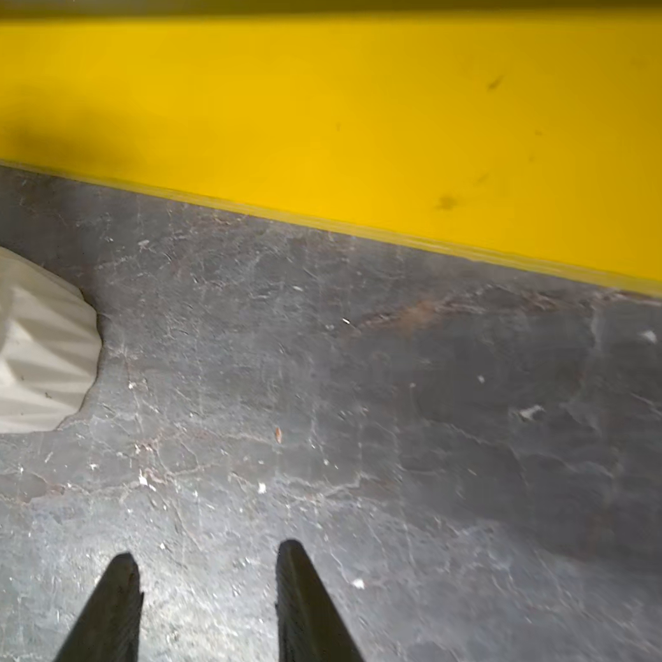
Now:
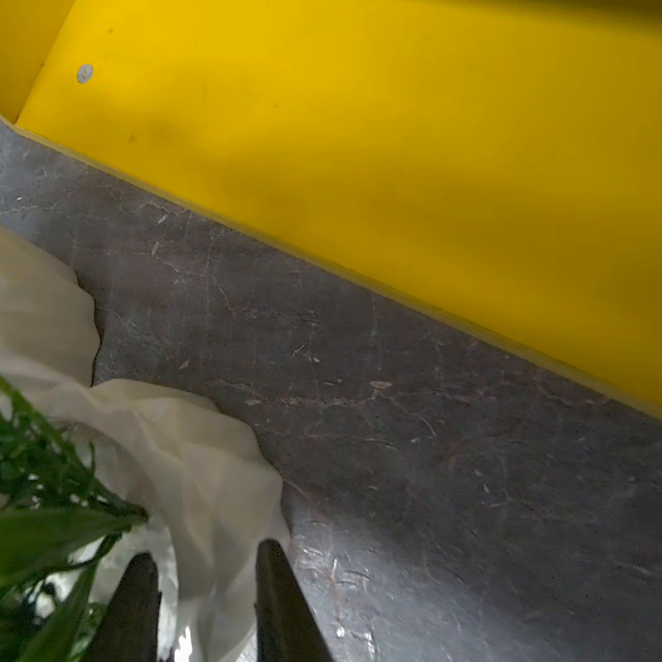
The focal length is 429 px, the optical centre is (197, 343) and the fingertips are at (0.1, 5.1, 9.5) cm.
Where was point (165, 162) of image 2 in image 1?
[22, 145]
